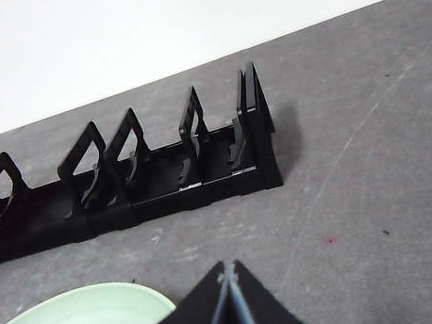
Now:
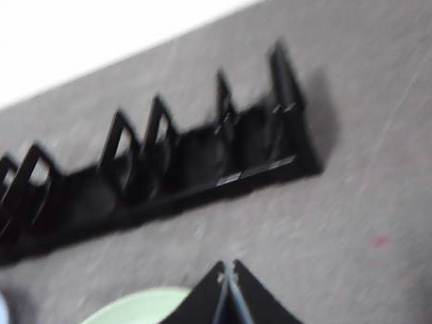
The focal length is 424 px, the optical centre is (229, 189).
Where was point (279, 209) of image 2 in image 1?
[236, 216]
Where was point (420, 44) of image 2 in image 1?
[381, 80]
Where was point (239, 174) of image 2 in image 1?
[202, 182]
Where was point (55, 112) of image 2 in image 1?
[35, 141]
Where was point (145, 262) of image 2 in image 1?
[96, 267]
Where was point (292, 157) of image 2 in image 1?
[255, 165]
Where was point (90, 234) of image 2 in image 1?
[44, 242]
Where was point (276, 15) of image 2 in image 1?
[255, 62]
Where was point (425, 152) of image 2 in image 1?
[380, 164]
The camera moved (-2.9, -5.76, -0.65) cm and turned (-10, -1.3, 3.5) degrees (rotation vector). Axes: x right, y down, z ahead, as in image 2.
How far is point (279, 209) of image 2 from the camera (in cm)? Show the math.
Match in image 1: (236, 216)
Lens distortion: small
Corrected for the turn = (236, 216) rotated by (10, 1.3, -3.5) degrees = (245, 141)
Parallax in y = 141 − 209 = -68 px
Pixels from centre = 141 − 189 = -48 px
Depth = (focal length × move down − pixels from centre × move ahead) ÷ parallax = (424 × (-5.76) − (-48) × (-0.65)) ÷ (-68) = (-2442.24 − 31.2) ÷ (-68) = -2473.44 ÷ (-68) = 36.4 cm
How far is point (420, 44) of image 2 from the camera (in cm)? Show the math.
Match in image 1: (381, 80)
Lens distortion: small
Corrected for the turn = (381, 80) rotated by (10, 1.3, -3.5) degrees = (393, -15)
Parallax in y = -15 − 44 = -59 px
Pixels from centre = -15 − 189 = -204 px
Depth = (focal length × move down − pixels from centre × move ahead) ÷ parallax = (424 × (-5.76) − (-204) × (-0.65)) ÷ (-59) = (-2442.24 − 132.6) ÷ (-59) = -2574.84 ÷ (-59) = 43.6 cm
